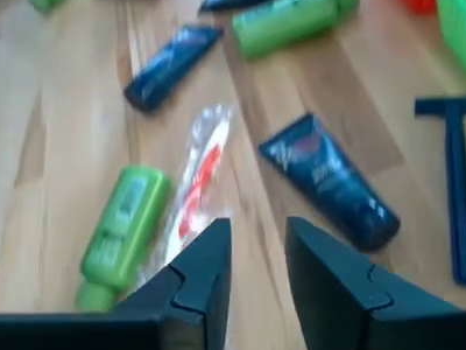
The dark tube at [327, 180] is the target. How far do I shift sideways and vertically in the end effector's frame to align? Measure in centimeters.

right: 4.5 cm / down: 2.6 cm

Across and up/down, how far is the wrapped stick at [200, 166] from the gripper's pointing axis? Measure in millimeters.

left: 29 mm / down: 36 mm

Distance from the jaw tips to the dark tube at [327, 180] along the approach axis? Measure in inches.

roughly 4.0 in

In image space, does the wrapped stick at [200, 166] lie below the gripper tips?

no

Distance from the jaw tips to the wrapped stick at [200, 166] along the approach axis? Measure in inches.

roughly 5.9 in

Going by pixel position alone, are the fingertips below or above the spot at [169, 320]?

above

